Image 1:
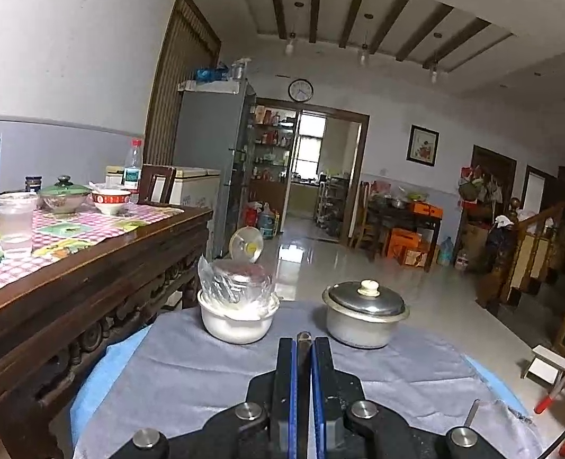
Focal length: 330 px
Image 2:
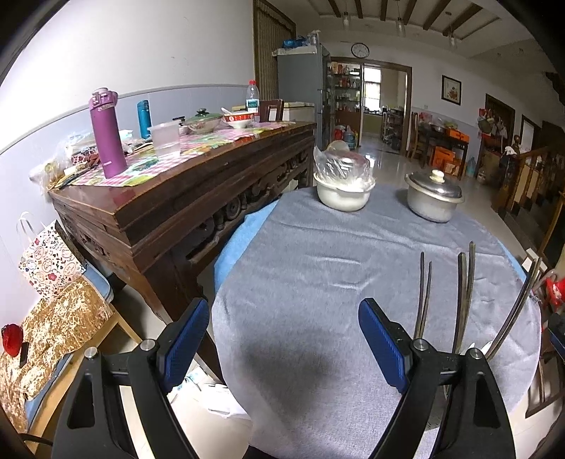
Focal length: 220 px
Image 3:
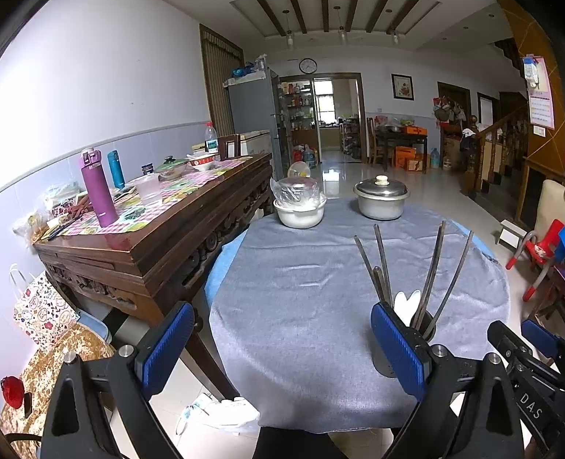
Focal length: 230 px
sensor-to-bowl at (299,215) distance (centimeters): 72
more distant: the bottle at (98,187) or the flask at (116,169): flask
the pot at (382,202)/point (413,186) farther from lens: point (413,186)
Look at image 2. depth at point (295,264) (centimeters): 43
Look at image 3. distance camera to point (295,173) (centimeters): 285
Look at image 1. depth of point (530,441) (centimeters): 37
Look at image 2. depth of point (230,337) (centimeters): 30
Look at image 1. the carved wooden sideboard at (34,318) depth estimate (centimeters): 33
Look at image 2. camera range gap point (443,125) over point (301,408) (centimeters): 282
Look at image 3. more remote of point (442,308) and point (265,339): point (265,339)
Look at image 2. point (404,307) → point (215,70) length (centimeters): 214
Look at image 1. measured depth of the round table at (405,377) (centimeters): 60
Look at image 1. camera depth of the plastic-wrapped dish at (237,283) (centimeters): 65
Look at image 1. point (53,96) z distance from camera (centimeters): 129
